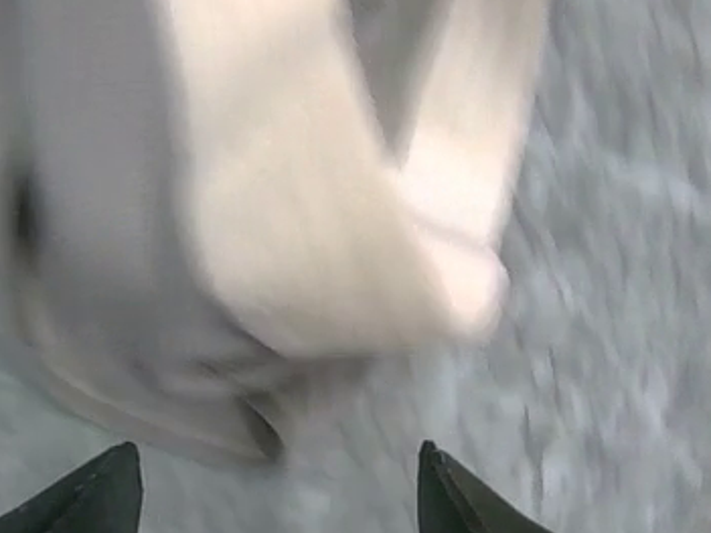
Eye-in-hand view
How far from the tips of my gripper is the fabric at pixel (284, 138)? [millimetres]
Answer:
Around 59 millimeters to the fabric.
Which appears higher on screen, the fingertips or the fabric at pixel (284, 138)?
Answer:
The fabric at pixel (284, 138) is higher in the picture.
